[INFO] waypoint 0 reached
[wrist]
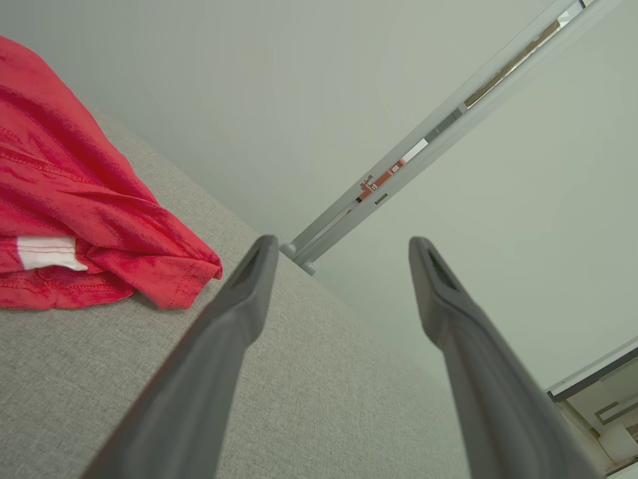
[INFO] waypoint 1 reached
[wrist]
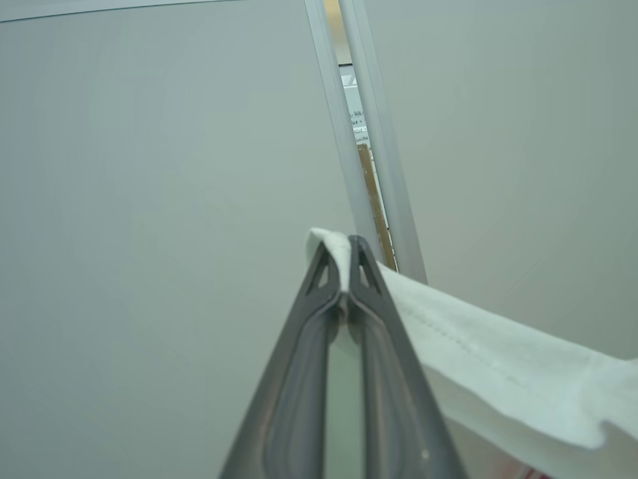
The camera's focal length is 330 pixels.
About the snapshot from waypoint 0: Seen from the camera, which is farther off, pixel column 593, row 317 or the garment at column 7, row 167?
pixel column 593, row 317
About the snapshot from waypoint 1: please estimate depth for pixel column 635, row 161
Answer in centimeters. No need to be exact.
55 centimetres
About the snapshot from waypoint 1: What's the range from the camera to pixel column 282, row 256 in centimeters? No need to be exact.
46 centimetres
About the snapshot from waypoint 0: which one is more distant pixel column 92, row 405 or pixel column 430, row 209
pixel column 430, row 209
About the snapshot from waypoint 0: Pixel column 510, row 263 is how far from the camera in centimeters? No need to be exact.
85 centimetres
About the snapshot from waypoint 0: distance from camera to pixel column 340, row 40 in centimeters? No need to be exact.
62 centimetres
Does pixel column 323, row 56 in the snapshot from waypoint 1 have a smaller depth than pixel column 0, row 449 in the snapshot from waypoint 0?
no
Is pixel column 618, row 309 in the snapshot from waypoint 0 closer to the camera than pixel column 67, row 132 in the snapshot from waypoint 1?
no
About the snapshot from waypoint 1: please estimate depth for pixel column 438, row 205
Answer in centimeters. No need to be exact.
50 centimetres
